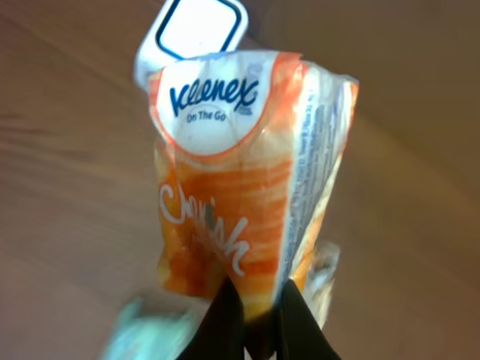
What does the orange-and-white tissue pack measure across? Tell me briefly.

Close to 5.1 cm.

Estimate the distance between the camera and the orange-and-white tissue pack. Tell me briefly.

7.6 cm, roughly.

